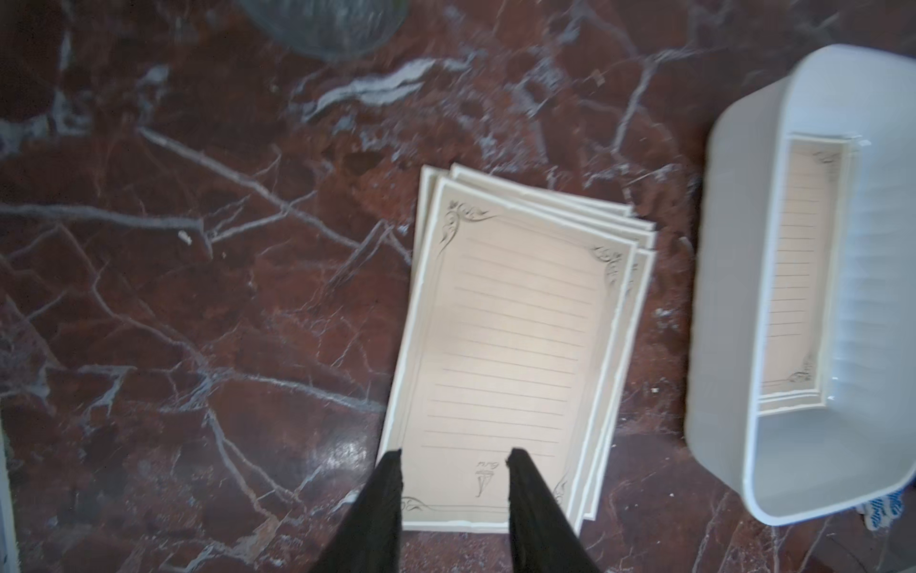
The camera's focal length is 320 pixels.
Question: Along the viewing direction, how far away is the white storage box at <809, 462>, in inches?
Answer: 12.8 in, roughly.

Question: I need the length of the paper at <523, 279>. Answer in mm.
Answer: Roughly 256 mm at its longest.

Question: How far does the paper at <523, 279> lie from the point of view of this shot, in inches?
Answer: The camera is 10.3 in from the paper at <523, 279>.

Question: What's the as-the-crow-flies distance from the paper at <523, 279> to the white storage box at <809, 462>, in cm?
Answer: 35.5 cm

